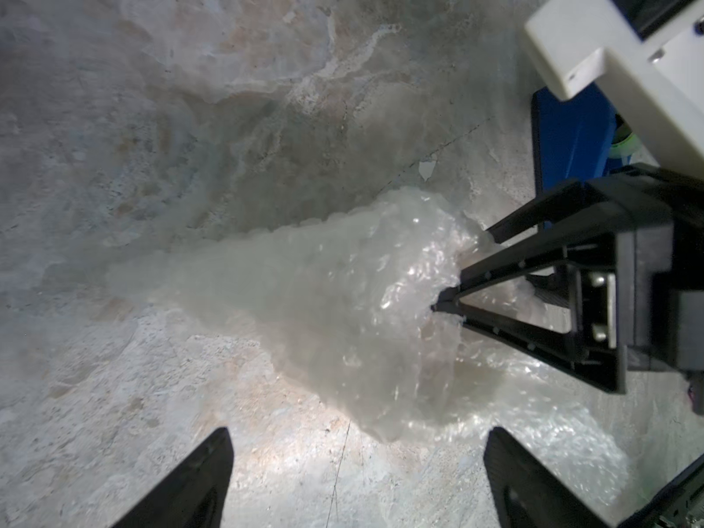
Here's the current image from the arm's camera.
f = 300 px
The range from the camera to pixel (261, 380) is 192 mm.
Between pixel (203, 166) and pixel (491, 317), the one more in the foreground is pixel (491, 317).
The distance between the lens and pixel (641, 63) is 92 mm.
